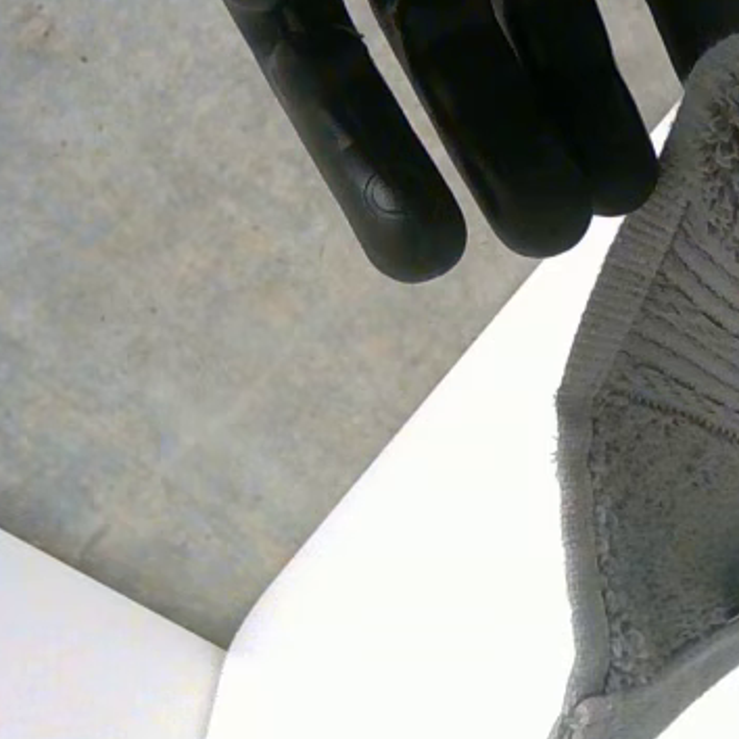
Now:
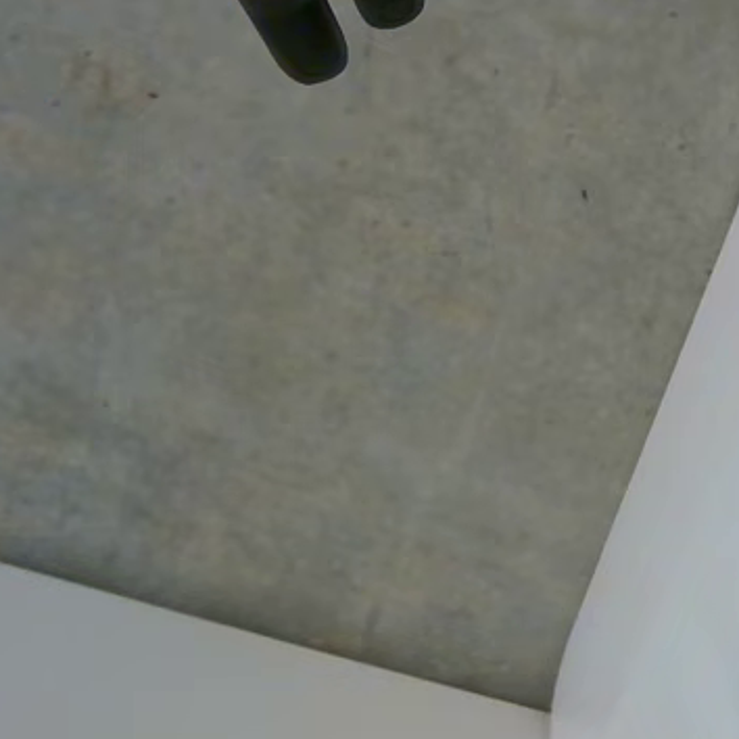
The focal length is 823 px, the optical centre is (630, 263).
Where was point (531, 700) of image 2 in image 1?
[213, 637]
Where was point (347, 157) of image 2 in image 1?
[228, 162]
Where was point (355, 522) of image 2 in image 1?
[117, 450]
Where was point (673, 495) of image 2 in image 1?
[394, 491]
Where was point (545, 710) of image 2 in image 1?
[224, 648]
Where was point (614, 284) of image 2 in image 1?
[400, 325]
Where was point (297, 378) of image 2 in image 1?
[114, 318]
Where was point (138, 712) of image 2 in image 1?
out of view
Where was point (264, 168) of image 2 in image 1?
[155, 146]
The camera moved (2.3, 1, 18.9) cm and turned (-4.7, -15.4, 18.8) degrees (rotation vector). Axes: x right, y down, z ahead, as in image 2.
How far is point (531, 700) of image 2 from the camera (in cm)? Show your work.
Same point in image 1: (213, 637)
Lens distortion: small
Corrected for the turn = (213, 637) rotated by (4.7, 15.4, -18.8) degrees = (582, 603)
Parallax in y = 603 - 700 = -97 px
Pixels from centre = 603 - 263 = 340 px
Depth = (focal length * move down - pixels from centre * move ahead) / parallax = (823 * 1 - 340 * 18.9) / (-97) = (823 - 6426) / (-97) = -5603 / (-97) = 57.8 cm
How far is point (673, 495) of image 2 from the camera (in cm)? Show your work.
Same point in image 1: (394, 491)
Lens distortion: small
Corrected for the turn = (394, 491) rotated by (4.7, 15.4, -18.8) degrees = (690, 441)
Parallax in y = 441 - 495 = -54 px
Pixels from centre = 441 - 263 = 178 px
Depth = (focal length * move down - pixels from centre * move ahead) / parallax = (823 * 1 - 178 * 18.9) / (-54) = (823 - 3364.2) / (-54) = -2541.2 / (-54) = 47.1 cm
